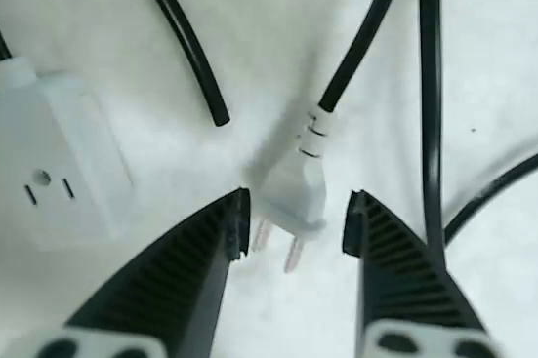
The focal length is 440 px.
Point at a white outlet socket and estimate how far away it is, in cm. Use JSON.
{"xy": [51, 161], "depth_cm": 12.0}
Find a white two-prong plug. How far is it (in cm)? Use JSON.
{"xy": [295, 201], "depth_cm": 13.7}
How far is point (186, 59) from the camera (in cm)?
12.4
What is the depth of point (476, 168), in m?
0.14
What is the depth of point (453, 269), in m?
0.16
